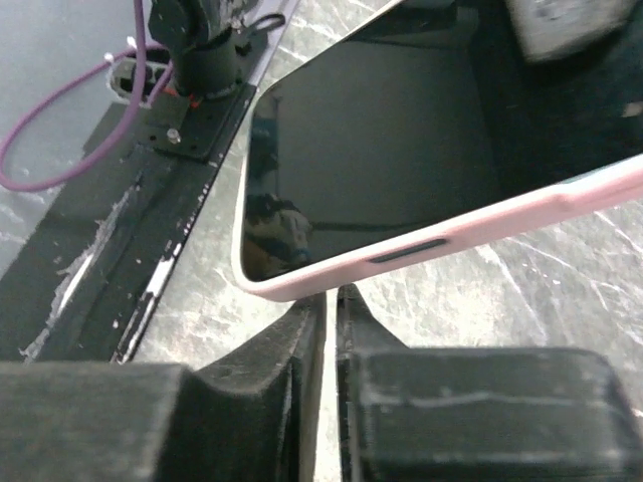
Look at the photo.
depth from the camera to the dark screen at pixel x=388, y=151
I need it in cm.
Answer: roughly 10.4 cm
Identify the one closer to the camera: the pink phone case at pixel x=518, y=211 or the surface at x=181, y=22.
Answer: the pink phone case at pixel x=518, y=211
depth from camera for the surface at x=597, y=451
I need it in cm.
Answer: roughly 2.9 cm
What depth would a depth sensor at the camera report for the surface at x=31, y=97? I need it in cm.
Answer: roughly 44.7 cm
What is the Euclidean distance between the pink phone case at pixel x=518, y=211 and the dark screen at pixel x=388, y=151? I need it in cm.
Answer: roughly 3.7 cm
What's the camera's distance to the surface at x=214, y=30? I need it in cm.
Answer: roughly 36.2 cm
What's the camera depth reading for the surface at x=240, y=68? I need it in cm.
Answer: roughly 47.2 cm
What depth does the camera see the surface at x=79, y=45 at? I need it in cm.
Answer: roughly 48.8 cm
